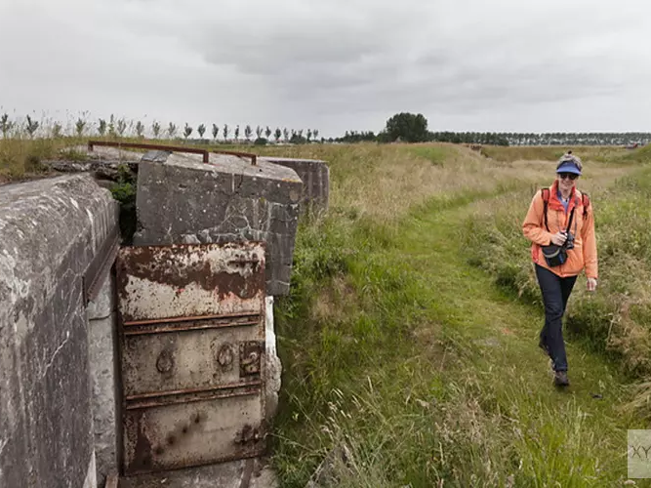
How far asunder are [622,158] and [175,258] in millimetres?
35755

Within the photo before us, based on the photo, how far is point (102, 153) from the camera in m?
3.75

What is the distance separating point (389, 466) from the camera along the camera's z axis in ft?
9.40

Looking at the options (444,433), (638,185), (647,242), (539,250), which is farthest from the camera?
(638,185)

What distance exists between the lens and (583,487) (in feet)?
8.18

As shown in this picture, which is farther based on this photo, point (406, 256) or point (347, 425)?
point (406, 256)

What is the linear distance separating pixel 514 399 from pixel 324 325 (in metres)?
1.93

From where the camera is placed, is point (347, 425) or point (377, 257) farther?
point (377, 257)

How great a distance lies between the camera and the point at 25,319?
1429 mm

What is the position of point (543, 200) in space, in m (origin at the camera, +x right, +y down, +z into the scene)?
(1.81, -0.36, 4.23)

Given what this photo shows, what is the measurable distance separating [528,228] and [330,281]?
226cm

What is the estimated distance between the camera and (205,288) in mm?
3441

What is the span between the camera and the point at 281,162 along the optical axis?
8368mm

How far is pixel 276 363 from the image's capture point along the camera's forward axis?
4051 mm

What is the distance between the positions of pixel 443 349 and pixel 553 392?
984 mm

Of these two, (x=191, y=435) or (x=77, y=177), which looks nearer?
(x=77, y=177)

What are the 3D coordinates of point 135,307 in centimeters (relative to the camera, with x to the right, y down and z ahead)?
(-124, 42, 329)

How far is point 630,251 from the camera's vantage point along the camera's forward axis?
6499 millimetres

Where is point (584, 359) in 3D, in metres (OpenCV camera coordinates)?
(2.40, 1.07, 4.72)

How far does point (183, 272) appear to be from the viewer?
3385mm

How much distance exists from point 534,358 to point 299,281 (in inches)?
96.3

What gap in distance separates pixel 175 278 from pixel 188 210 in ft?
1.62

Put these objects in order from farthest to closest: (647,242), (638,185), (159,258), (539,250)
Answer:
1. (638,185)
2. (647,242)
3. (539,250)
4. (159,258)
